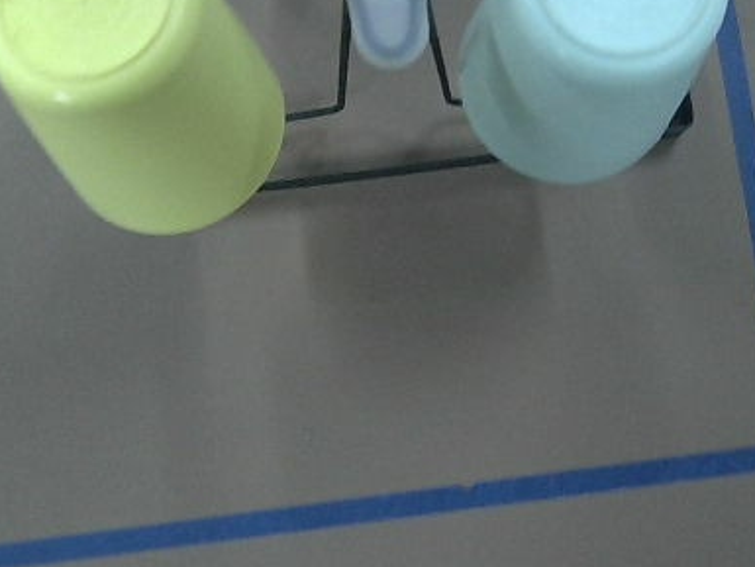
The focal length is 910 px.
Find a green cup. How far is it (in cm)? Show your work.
Position in the image: (128, 63)
Edges: (38, 138), (225, 2)
Size in the image = sqrt((225 - 38)^2 + (138 - 2)^2) = 231 px
Actual size ≈ 5.9 cm
Distance from the camera = focal length * actual size / size in the image = 910 * 5.9 / 231 = 23.2 cm
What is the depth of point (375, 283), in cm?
36.9
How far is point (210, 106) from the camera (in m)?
0.237
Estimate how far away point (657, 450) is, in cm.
35.6
